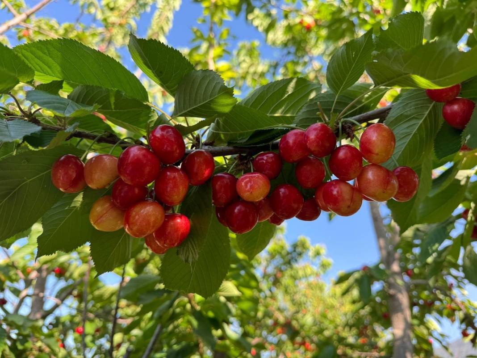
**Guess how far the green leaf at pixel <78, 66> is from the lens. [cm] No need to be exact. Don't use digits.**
Twenty-eight centimetres

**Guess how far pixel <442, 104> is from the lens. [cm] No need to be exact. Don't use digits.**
Twenty-eight centimetres

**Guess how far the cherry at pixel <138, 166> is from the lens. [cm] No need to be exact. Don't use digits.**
Twenty-five centimetres

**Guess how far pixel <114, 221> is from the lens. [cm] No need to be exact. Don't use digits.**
Twenty-eight centimetres

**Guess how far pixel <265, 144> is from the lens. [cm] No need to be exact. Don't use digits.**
Thirty-one centimetres

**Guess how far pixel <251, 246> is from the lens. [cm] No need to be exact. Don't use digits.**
Thirty-five centimetres

